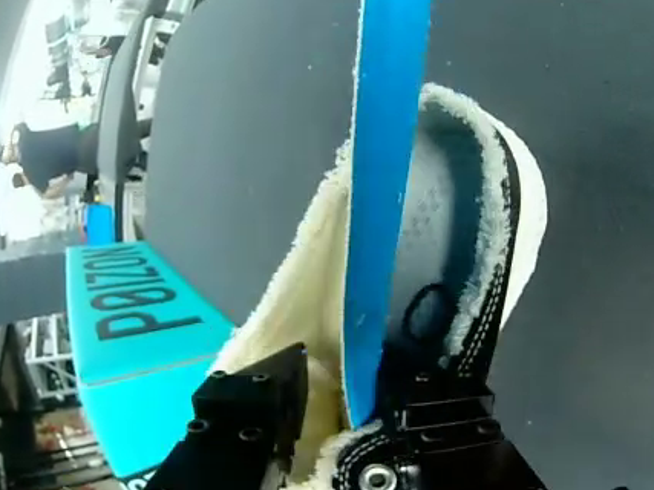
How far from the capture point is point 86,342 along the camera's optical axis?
204 millimetres

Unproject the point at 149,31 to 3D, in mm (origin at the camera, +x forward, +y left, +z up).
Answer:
(836, 646, 747)

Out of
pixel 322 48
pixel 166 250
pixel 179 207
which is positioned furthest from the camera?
pixel 166 250

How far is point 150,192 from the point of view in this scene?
19.37 inches

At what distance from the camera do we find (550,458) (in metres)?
0.102

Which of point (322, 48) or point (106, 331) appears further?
point (106, 331)

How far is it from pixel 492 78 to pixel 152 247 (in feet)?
1.756

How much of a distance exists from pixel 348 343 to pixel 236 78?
0.274 meters

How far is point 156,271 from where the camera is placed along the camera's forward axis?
15.28 inches

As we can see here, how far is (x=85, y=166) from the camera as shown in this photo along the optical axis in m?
1.938

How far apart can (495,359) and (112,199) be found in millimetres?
1302

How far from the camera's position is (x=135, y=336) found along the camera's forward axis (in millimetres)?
235

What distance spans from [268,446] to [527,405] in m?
0.118

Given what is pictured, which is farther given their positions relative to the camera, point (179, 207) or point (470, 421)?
point (179, 207)

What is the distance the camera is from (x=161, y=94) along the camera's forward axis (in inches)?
18.15

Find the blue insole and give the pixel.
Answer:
(385, 132)

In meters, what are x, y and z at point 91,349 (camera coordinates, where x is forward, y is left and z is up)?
(0.197, 0.188, -0.085)

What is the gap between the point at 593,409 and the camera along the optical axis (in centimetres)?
9.0
